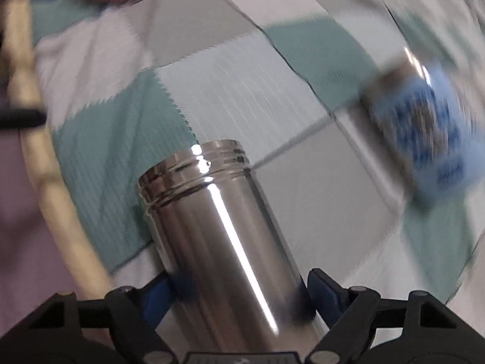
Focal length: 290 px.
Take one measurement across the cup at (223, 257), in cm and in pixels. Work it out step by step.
Actual size: about 4.7 cm
Endpoints: (175, 280), (278, 233)
Size in pixels = sqrt((278 - 175)^2 + (280 - 233)^2) = 113 px
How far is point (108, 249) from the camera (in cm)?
14.7
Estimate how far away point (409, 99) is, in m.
0.17
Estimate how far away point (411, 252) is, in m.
0.20
